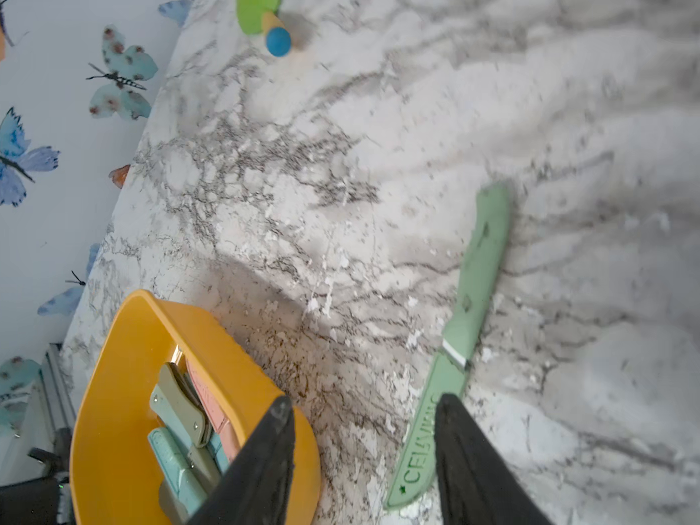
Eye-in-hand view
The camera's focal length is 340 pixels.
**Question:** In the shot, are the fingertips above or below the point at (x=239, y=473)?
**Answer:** Above

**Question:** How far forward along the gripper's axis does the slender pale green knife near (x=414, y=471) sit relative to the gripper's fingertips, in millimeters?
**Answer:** About 43 mm

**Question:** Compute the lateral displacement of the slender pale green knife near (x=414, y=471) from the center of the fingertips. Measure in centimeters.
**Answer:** Right: 3.1 cm

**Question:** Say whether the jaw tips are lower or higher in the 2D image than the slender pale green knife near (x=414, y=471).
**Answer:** Higher

